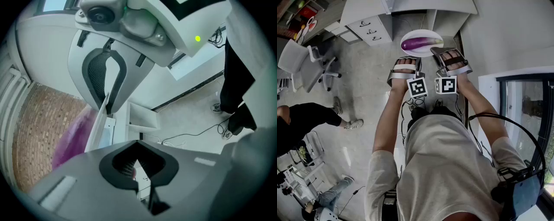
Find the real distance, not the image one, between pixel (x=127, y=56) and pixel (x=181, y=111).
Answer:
I get 99.0 cm.
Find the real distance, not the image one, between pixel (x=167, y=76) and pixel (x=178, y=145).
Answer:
I get 85.4 cm.
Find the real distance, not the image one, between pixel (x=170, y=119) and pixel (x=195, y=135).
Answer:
I get 41.4 cm.
